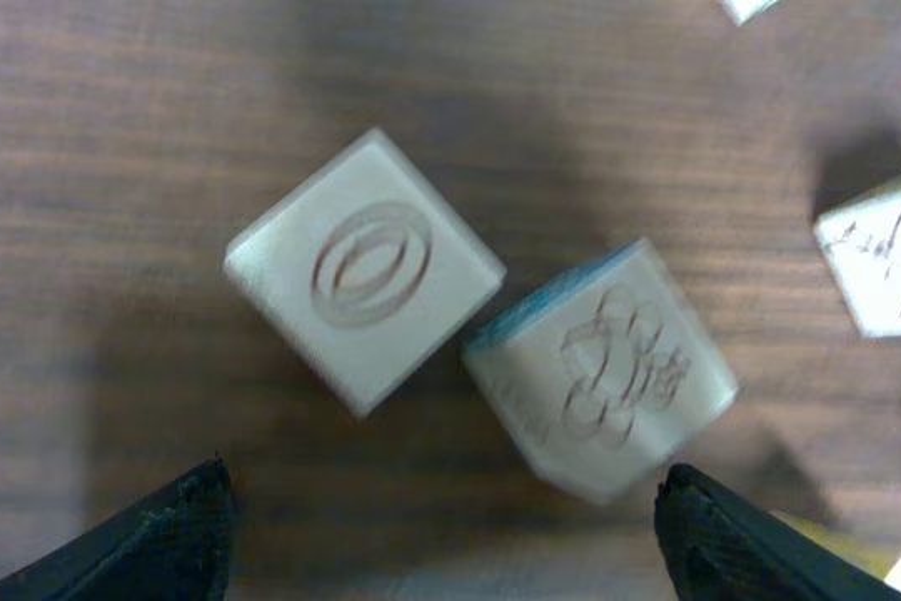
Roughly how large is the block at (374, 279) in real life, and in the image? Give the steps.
Real size ~ 3.1 cm
Edge pixels: (293, 191), (436, 346)
Apparent size = sqrt((436 - 293)**2 + (346 - 191)**2) = 211 px
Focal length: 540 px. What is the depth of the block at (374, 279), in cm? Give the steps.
Depth = focal length * real size / apparent size = 540 * 3.1 / 211 = 7.9 cm
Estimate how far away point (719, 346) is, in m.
0.12
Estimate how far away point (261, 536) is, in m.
0.10
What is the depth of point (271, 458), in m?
0.10
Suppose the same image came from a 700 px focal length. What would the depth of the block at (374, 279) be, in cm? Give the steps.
Depth = focal length * real size / apparent size = 700 * 3.1 / 211 = 10.3 cm
